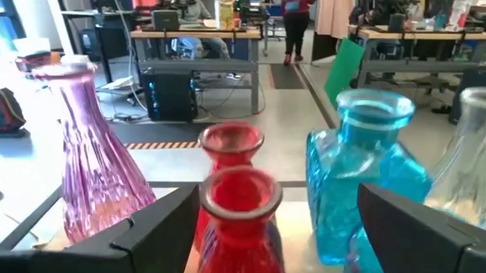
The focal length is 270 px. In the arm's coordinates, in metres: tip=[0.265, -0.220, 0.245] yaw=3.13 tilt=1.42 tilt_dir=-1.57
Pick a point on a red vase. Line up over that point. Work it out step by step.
Red vase: at (241, 272)
Where the gripper would land: (280, 260)
Error right in the image ≈ -0.019 m
Error up in the image ≈ -0.006 m
Image right, in the arm's axes = (cos(yaw), sin(yaw)) = (cos(3.13), sin(3.13)) = (-1.000, 0.012)
Image up, in the arm's axes = (-sin(yaw), cos(yaw)) = (-0.012, -1.000)
Move = error right * image right + error up * image up = -0.019 * (-1.000, 0.012) + (-0.006) * (-0.012, -1.000) = (0.019, 0.006) m
Goal = tip + move = (0.265, -0.220) + (0.019, 0.006) = (0.284, -0.214) m
Distance to move = sqrt(0.019^2 + 0.006^2) = 0.01992 m
Already lined up (within 0.02 m)? 0.01992 < 0.02, so yes
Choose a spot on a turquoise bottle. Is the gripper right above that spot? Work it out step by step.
Turquoise bottle: at (356, 154)
Where the gripper would land: (280, 260)
Error right in the image ≈ 0.050 m
Error up in the image ≈ 0.057 m
Image right, in the arm's axes = (cos(yaw), sin(yaw)) = (cos(3.13), sin(3.13)) = (-1.000, 0.012)
Image up, in the arm's axes = (-sin(yaw), cos(yaw)) = (-0.012, -1.000)
Move = error right * image right + error up * image up = 0.050 * (-1.000, 0.012) + 0.057 * (-0.012, -1.000) = (-0.051, -0.056) m
Goal = tip + move = (0.265, -0.220) + (-0.051, -0.056) = (0.214, -0.276) m
Distance to move = sqrt((-0.051)^2 + (-0.056)^2) = 0.076 m
Lined up (within 0.02 m)? 0.076 >= 0.02, so no
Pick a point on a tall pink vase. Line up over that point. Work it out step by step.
Tall pink vase: at (107, 189)
Where the gripper would land: (280, 260)
Error right in the image ≈ -0.116 m
Error up in the image ≈ 0.063 m
Image right, in the arm's axes = (cos(yaw), sin(yaw)) = (cos(3.13), sin(3.13)) = (-1.000, 0.012)
Image up, in the arm's axes = (-sin(yaw), cos(yaw)) = (-0.012, -1.000)
Move = error right * image right + error up * image up = -0.116 * (-1.000, 0.012) + 0.063 * (-0.012, -1.000) = (0.115, -0.064) m
Goal = tip + move = (0.265, -0.220) + (0.115, -0.064) = (0.380, -0.284) m
Distance to move = sqrt(0.115^2 + (-0.064)^2) = 0.132 m
Already lined up (within 0.02 m)? 0.132 >= 0.02, so no
